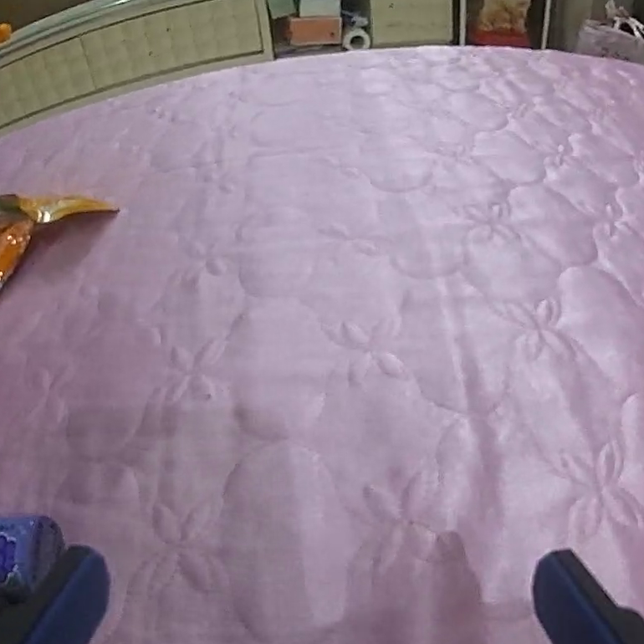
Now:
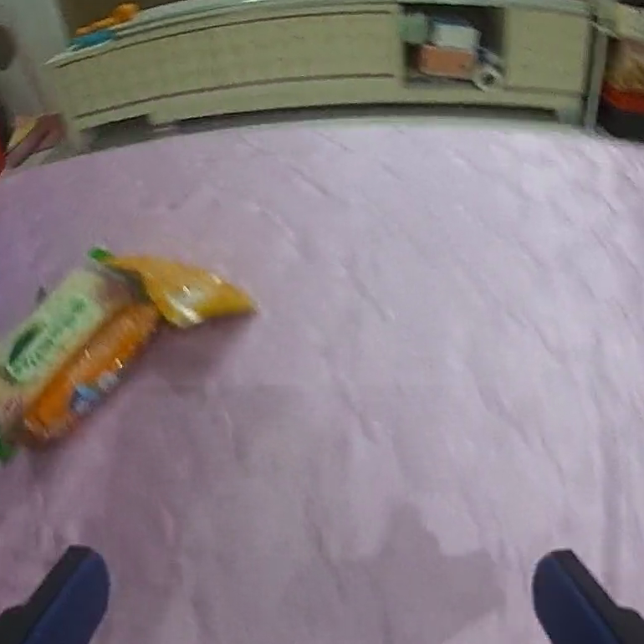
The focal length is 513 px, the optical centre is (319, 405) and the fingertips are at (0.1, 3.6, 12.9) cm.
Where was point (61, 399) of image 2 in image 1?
out of view
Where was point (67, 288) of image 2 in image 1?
out of view
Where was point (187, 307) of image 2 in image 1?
[56, 213]
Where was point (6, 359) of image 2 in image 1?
out of view
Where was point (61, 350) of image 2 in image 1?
out of view
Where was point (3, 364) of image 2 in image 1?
out of view
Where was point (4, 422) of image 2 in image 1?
out of view
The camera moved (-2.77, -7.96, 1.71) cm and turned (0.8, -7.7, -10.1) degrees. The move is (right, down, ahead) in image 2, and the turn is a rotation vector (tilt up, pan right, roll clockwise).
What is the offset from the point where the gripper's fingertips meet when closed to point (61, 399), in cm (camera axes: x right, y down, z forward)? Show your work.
Same point in image 1: out of view, so can't triangulate
Depth by eye ≈ 23.6 cm
Right of the camera ≈ -13.0 cm
Down from the camera ≈ -0.3 cm
From the fingertips = (right, down, depth) − fingertips = (-13.0, -0.3, 23.6) − (0.1, 3.6, 12.9) = (-13.1, -3.9, 10.7) cm
Is that point where the fingertips would close? no
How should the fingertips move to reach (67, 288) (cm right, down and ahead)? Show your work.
Same point in image 1: out of view, so can't triangulate
Depth by eye ≈ 28.4 cm
Right of the camera ≈ -15.6 cm
Down from the camera ≈ -7.3 cm
From the fingertips = (right, down, depth) − fingertips = (-15.6, -7.3, 28.4) − (0.1, 3.6, 12.9) = (-15.7, -10.9, 15.5) cm
Is that point where the fingertips would close? no
